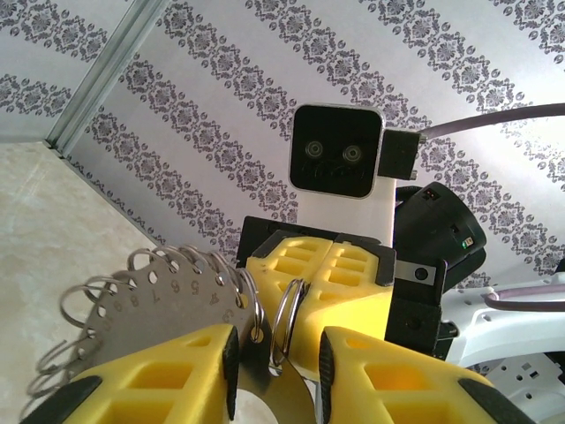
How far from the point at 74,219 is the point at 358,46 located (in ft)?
1.879

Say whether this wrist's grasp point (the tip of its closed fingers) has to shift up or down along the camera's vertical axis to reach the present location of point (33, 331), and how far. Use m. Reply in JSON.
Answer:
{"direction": "down", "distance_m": 0.092}

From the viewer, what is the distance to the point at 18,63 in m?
0.539

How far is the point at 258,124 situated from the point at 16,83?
1.343 feet

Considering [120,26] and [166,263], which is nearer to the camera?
[166,263]

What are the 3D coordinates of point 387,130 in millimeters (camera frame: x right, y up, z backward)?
(52, 40, -162)

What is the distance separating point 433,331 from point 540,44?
666mm

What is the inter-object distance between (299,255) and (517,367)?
38.3cm

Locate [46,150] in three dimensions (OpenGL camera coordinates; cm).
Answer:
(-43.4, 12.1, -64.7)

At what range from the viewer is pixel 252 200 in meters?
0.711

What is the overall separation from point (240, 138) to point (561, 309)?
558mm

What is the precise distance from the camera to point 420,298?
16.6cm

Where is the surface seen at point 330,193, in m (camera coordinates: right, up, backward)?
(0.026, 0.011, -0.171)

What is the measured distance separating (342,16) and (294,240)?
0.612 meters

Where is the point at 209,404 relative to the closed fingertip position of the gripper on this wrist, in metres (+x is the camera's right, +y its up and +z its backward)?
(-0.013, -0.001, 0.029)

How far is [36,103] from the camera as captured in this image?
628 millimetres

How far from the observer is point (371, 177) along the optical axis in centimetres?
16.2

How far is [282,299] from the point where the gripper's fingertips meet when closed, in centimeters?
1.1

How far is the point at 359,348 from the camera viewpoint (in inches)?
3.04

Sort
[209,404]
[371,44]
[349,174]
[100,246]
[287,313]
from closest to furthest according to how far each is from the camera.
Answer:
[209,404], [287,313], [349,174], [100,246], [371,44]

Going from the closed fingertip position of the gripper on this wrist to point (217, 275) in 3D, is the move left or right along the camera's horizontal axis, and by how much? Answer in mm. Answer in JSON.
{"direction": "left", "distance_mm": 18}

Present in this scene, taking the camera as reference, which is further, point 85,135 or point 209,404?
point 85,135

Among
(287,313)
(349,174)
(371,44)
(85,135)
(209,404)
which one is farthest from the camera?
(85,135)

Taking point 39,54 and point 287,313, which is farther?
point 39,54

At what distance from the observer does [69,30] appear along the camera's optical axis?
57.2 cm

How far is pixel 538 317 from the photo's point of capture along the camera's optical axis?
290mm

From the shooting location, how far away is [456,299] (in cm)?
30.2
